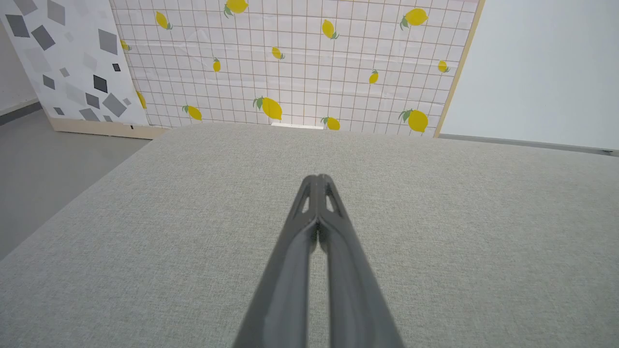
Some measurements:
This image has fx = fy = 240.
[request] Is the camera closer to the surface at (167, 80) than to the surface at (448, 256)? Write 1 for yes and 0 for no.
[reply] 0
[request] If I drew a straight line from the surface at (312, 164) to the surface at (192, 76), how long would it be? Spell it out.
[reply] Eighty-one centimetres
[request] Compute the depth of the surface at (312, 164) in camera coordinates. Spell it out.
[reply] Thirty-five centimetres
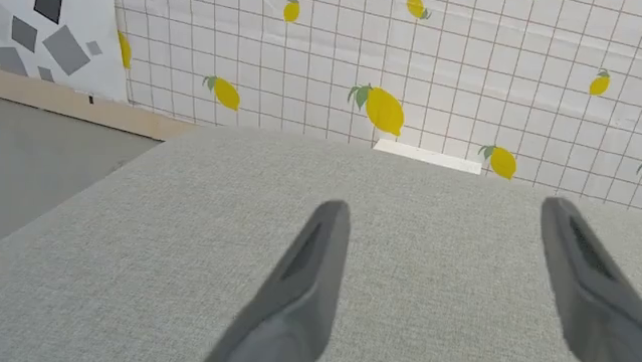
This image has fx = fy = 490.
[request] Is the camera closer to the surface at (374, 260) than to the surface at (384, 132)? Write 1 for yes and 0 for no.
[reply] 1
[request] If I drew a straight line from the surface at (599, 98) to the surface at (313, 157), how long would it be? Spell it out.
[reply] Sixty-three centimetres
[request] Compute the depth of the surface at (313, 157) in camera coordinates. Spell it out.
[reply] Forty-seven centimetres
